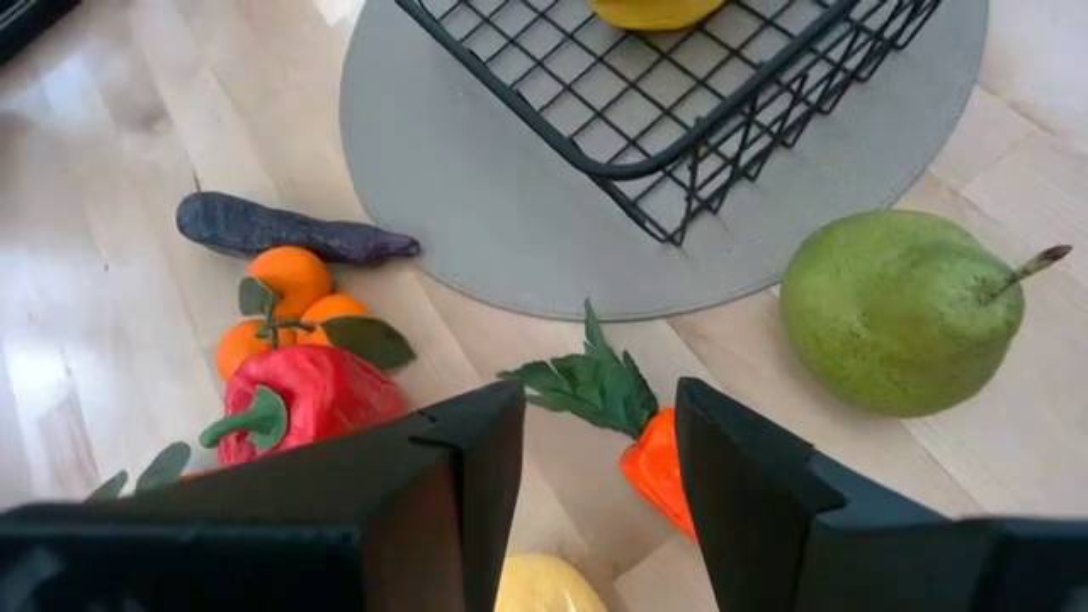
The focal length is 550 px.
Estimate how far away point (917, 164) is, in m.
0.263
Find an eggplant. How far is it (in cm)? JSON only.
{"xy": [291, 230], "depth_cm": 33.1}
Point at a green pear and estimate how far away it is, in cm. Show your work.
Position in the image: (895, 313)
Edges: (891, 415), (937, 216)
Size in pixels = √((937 − 891)² + (415 − 216)²) = 204 px
True size ≈ 7.4 cm
Depth = focal length × true size ÷ size in pixels = 550 × 7.4 ÷ 204 = 20.0 cm
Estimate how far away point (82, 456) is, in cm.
35.4
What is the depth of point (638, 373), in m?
0.235
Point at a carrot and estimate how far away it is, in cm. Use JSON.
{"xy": [646, 446], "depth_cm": 22.5}
